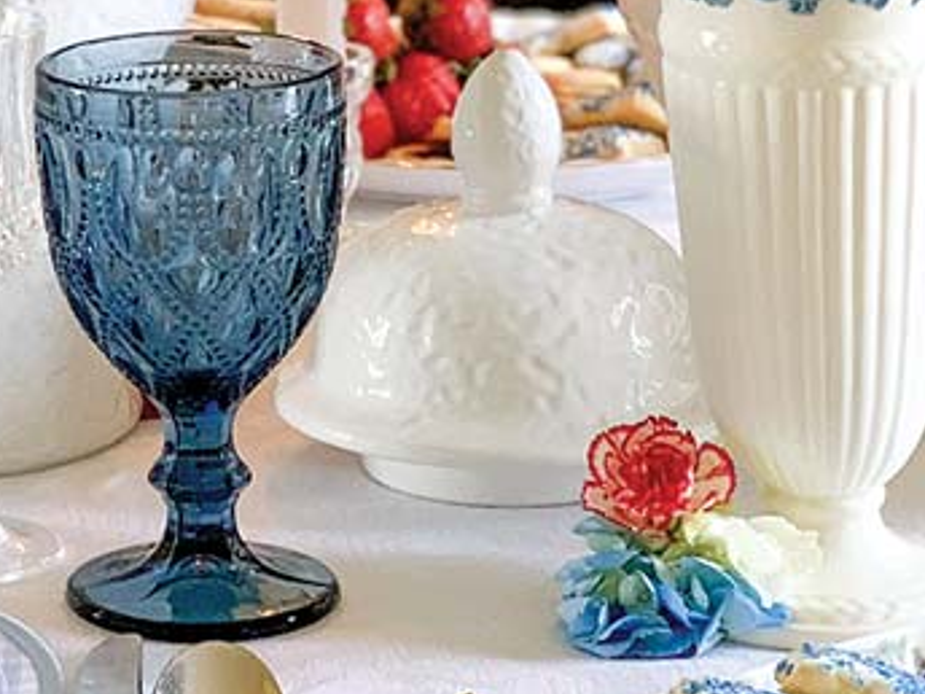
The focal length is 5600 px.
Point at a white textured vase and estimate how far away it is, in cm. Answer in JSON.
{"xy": [821, 213], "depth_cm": 154.2}
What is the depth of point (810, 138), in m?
1.539
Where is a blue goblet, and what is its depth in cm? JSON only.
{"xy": [194, 286], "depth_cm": 155.0}
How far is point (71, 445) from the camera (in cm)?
174.1
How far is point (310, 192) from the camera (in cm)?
155.8
